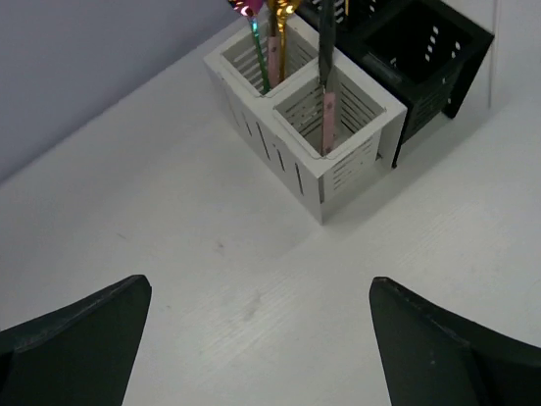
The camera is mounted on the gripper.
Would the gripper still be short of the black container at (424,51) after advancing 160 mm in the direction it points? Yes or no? yes
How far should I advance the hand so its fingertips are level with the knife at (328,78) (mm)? 278 mm
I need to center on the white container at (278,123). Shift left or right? right
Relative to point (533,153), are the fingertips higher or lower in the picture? lower
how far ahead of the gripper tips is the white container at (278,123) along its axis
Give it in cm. 23.2 cm
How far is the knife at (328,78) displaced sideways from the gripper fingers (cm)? 6.0 cm right
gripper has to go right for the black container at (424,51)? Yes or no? yes
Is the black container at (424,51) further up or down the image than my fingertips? up
